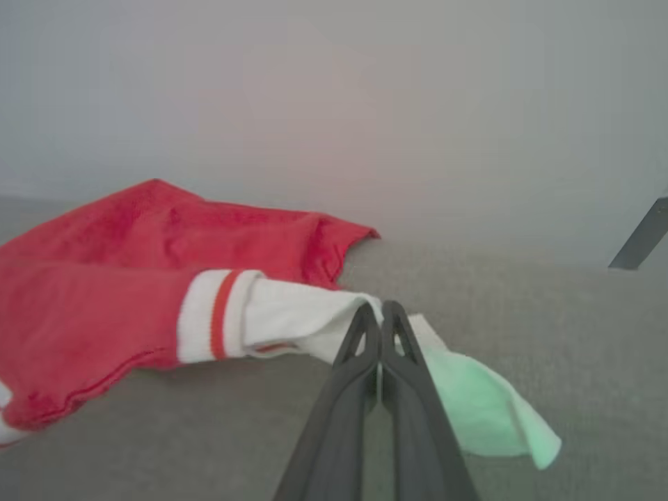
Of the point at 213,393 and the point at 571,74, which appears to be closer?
the point at 213,393

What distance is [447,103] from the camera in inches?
12.38

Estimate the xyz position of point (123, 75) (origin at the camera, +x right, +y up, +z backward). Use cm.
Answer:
(-22.8, 19.0, -39.4)

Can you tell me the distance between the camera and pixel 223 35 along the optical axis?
328mm

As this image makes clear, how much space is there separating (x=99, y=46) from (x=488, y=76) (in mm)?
389

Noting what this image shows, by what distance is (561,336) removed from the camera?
0.203 m

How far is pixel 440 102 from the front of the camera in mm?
316

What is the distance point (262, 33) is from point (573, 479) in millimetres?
393

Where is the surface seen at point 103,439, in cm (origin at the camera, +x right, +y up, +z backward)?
(-12.6, -10.4, -20.1)

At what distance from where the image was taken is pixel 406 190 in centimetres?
41.0

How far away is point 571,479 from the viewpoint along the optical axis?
154mm

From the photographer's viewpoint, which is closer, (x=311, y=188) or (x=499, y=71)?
(x=499, y=71)

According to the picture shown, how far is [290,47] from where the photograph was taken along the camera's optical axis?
0.319 meters

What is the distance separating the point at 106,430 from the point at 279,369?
99mm

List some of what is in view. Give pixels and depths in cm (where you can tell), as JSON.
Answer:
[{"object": "grey bar", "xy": [648, 232]}, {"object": "pale wall", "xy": [349, 104], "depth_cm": 34.5}, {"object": "garment", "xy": [104, 299]}]

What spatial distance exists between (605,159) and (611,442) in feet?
0.888

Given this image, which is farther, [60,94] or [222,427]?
[60,94]

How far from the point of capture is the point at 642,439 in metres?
0.160
